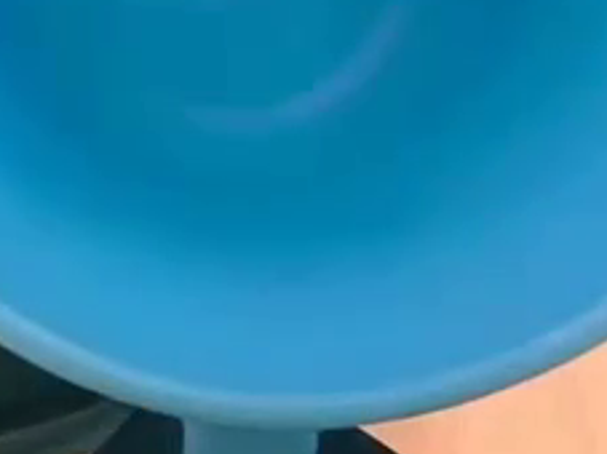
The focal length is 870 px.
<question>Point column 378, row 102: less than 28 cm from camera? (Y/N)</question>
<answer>Y</answer>
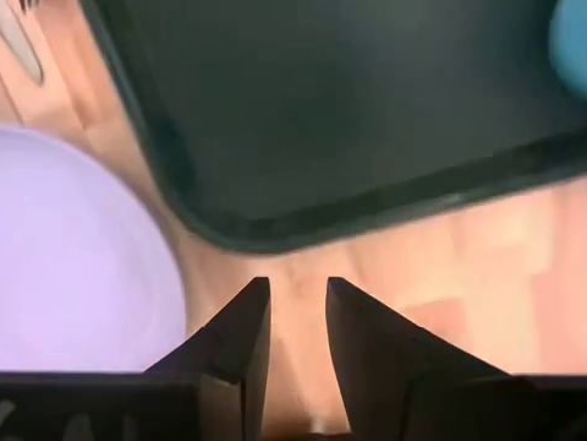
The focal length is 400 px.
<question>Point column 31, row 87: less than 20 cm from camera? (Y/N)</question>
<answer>N</answer>
